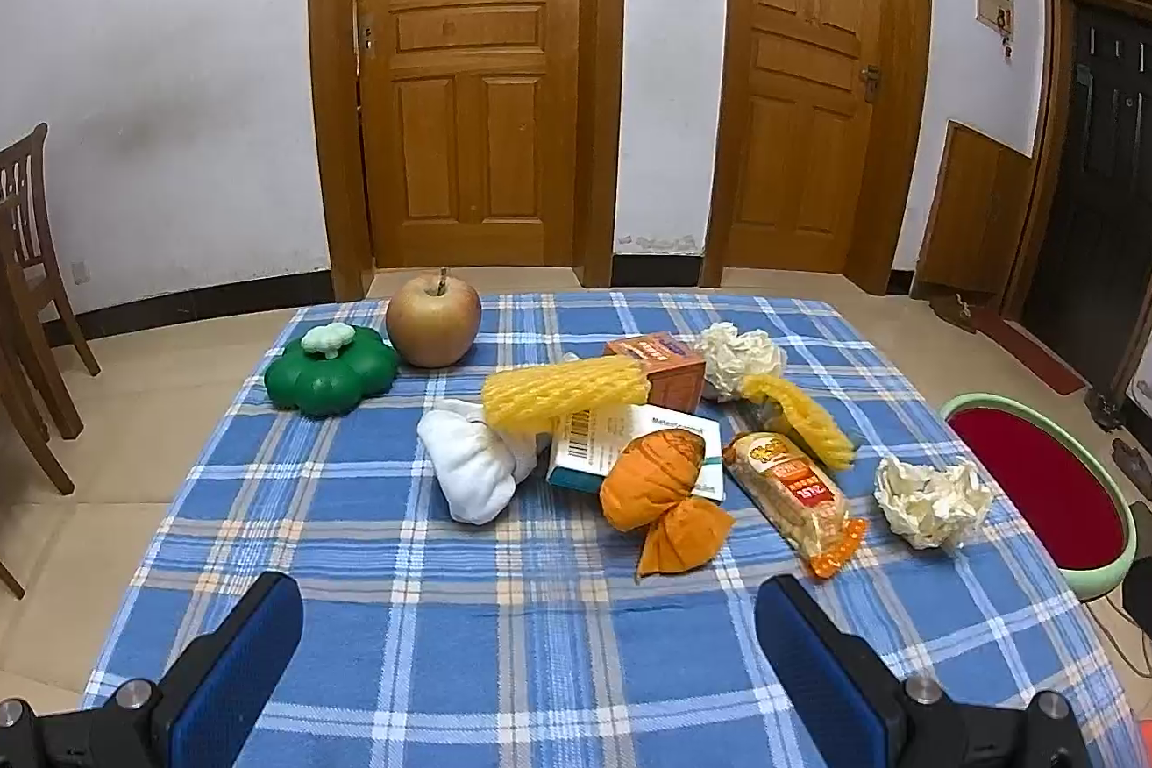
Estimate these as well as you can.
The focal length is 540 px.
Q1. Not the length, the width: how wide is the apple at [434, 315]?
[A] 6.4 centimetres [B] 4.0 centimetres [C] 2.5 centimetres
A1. A

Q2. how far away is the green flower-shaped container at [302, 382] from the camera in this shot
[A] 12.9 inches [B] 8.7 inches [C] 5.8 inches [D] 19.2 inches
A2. A

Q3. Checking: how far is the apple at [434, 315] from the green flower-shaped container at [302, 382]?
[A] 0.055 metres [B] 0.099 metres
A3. B

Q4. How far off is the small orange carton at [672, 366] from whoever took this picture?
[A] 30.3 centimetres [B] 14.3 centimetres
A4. A

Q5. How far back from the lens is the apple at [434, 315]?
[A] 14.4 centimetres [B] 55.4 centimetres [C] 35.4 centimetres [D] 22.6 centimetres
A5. C

